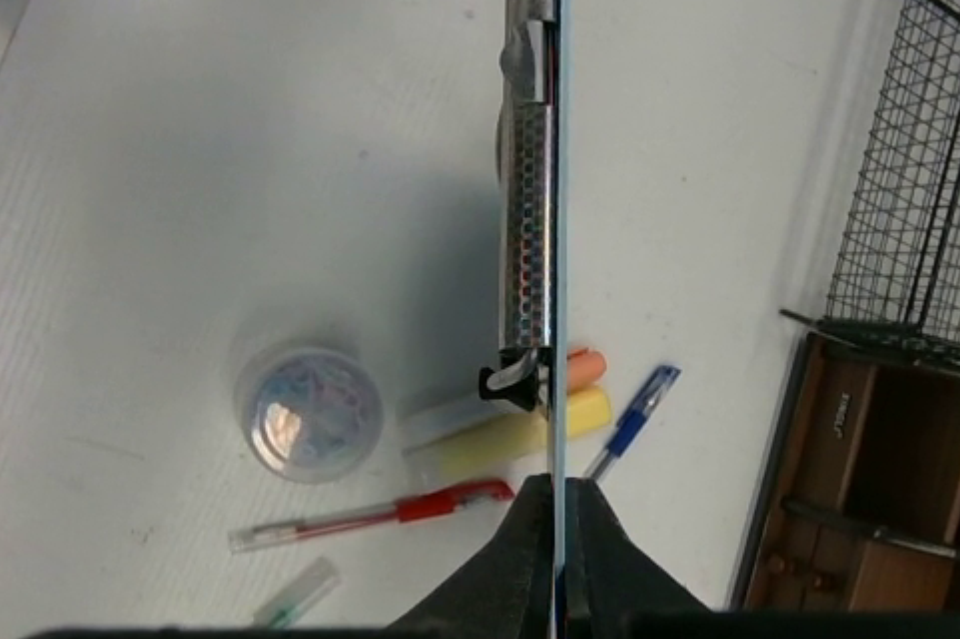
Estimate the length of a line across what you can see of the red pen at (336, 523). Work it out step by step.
Real size ≈ 14.4 cm
Edges: (229, 545), (509, 488)
Size in pixels = √((509 - 229)² + (545 - 488)²) = 286 px
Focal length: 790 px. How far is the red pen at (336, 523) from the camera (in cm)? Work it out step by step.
Depth = focal length · real size / size in pixels = 790 · 14.4 / 286 = 39.8 cm
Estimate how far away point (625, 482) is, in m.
0.474
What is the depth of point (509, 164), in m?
0.110
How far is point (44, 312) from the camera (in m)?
0.336
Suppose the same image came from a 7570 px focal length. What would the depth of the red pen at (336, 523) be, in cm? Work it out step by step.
Depth = focal length · real size / size in pixels = 7570 · 14.4 / 286 = 381.1 cm
